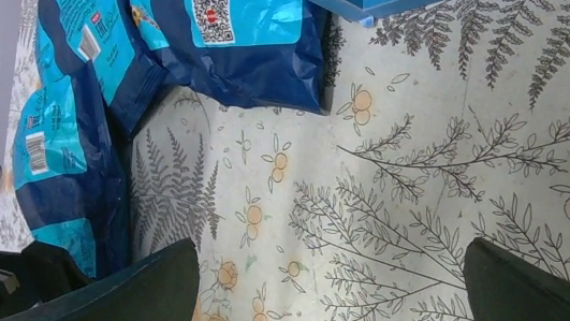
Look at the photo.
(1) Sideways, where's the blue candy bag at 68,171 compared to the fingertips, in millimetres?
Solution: Roughly 202 millimeters to the left for the blue candy bag at 68,171.
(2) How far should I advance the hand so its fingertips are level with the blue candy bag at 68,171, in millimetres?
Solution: Still 156 millimeters.
